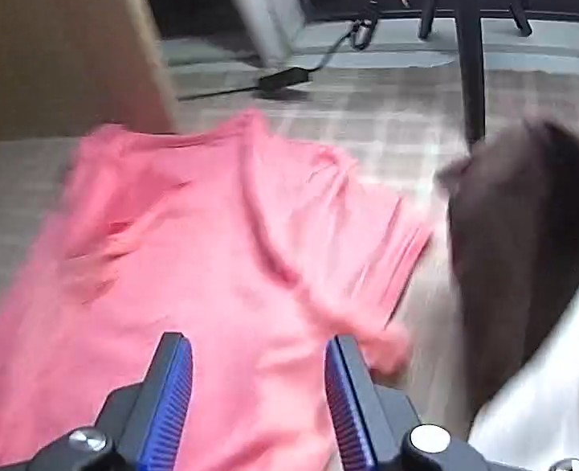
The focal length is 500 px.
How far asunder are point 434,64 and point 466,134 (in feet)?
0.357

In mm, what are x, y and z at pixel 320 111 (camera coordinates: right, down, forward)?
(30, -114, 447)

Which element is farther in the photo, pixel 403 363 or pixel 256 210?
pixel 256 210

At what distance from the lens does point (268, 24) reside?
48.7 cm

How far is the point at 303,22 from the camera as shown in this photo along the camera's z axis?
1.720 ft

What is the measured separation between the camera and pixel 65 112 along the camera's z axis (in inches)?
21.53

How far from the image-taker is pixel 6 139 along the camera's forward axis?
25.20 inches

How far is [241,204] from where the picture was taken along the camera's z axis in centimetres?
39.7

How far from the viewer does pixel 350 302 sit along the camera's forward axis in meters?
0.318

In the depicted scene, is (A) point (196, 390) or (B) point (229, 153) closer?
(A) point (196, 390)

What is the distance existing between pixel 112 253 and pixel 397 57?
326 millimetres

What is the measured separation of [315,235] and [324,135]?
0.108 meters

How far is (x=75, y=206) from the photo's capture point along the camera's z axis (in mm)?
440

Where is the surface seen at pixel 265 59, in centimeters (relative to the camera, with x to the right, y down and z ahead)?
(-2.4, -18.8, 51.0)

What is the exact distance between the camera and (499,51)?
0.416m

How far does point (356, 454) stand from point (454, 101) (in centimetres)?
38.0

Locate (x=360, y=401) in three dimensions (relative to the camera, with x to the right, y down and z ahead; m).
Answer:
(0.014, 0.031, 0.090)

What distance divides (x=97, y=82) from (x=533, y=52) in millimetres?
447

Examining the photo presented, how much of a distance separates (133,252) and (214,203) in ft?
0.256

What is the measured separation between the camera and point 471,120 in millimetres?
357
